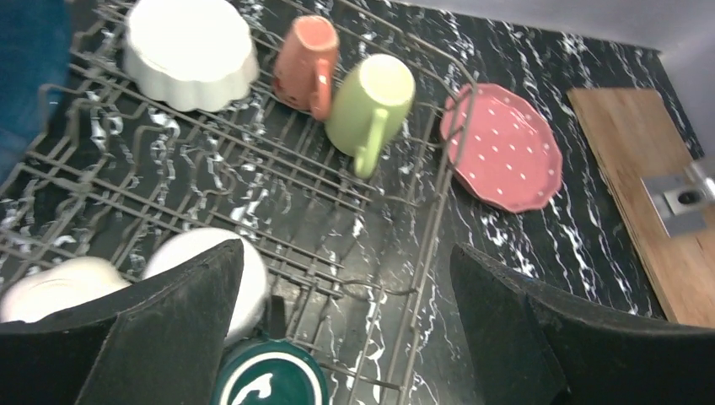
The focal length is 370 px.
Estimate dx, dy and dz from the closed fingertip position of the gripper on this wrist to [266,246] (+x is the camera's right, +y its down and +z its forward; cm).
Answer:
(-8.6, 2.5, 22.9)

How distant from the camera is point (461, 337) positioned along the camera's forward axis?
41.2 centimetres

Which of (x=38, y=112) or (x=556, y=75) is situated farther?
(x=556, y=75)

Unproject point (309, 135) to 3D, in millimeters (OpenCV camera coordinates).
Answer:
(-50, -84, 436)

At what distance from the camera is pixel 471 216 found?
47.2 cm

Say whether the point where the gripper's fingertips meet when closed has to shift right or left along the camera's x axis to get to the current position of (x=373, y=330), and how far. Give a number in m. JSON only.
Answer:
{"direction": "right", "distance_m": 0.027}

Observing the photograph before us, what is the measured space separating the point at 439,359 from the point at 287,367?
0.670 feet

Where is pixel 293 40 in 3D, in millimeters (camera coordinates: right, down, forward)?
(-57, -167, 365)

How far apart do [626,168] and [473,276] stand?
618 millimetres

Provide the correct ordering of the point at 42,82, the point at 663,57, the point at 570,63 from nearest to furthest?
the point at 42,82
the point at 570,63
the point at 663,57

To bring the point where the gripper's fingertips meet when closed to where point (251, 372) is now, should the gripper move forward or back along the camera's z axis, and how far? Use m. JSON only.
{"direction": "forward", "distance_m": 0.100}

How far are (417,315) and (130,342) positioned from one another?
36.4 centimetres

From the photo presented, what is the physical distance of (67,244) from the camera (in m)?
0.325

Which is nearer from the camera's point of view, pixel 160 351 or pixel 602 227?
pixel 160 351

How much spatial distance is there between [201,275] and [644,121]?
798 mm

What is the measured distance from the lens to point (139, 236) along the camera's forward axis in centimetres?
34.4

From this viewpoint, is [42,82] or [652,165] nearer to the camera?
[42,82]

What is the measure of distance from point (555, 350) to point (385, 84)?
0.315m

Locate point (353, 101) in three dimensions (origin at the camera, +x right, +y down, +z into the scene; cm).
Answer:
(0.3, -10.4, 36.2)

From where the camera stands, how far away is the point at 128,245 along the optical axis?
33.8 cm

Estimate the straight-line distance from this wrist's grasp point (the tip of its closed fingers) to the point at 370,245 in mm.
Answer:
269

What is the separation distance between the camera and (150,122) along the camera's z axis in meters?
0.386

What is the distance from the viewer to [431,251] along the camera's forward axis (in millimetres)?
435

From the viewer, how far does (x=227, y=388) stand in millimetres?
243

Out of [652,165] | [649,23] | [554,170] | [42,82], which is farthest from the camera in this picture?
[649,23]

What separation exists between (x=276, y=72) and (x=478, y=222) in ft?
1.011

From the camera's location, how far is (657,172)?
1.970 ft
